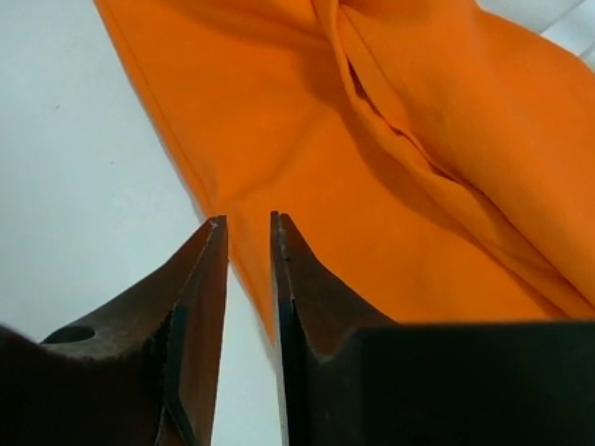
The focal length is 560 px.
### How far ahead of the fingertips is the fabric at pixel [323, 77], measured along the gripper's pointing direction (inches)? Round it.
Approximately 8 inches.

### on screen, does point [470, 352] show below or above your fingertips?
Point [470, 352] appears below the fingertips in the photo.

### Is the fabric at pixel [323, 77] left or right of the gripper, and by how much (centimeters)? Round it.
4 centimeters to the right, roughly.

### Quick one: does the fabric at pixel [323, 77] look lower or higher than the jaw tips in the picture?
The fabric at pixel [323, 77] is higher in the picture.

